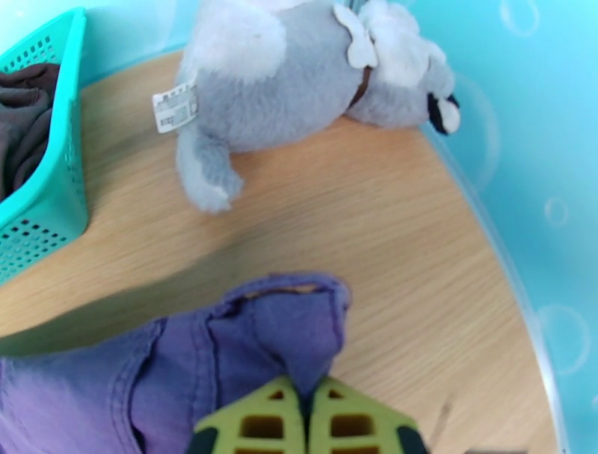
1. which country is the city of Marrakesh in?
Morocco
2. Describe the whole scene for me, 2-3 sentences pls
A yellow-green gripper is at a piece of purple fabric with stitched seams, lying on a wood-grain surface. A grey and white plush animal lies on its side further back, and a teal perforated basket holding dark cloth is on the left. A light blue barrier with a bubble pattern curves around the area.
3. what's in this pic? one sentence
A robot-style gripper at some purple fabric on a wood-look surface, with a grey and white plush toy and a teal basket of dark cloth nearby.
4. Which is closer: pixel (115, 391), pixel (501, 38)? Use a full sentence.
In the comparison between pixel (115, 391) and pixel (501, 38), the closer to the camera is pixel (115, 391).
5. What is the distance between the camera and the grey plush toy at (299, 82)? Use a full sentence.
From the lens, the grey plush toy at (299, 82) is about 17.6 cm away.
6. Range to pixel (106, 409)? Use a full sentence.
From the look of it, pixel (106, 409) is 11.5 cm from the camera.
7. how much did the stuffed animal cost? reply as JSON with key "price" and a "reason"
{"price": null, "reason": "can't tell the price from the photo"}
